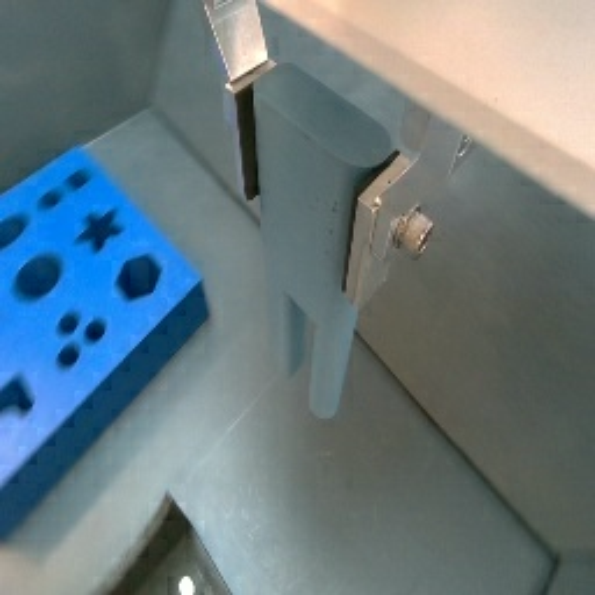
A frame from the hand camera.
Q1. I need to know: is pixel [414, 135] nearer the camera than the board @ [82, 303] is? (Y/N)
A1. Y

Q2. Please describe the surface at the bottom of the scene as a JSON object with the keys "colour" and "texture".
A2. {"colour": "grey", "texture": "smooth"}

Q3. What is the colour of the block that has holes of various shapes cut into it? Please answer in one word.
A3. Blue

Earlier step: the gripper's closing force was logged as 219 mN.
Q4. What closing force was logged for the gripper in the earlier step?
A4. 219 mN

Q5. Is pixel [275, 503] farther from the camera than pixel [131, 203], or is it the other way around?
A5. Pixel [131, 203]

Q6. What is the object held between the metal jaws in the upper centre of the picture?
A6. It is a smooth grey piece with a rounded top and two prongs at its lower end.

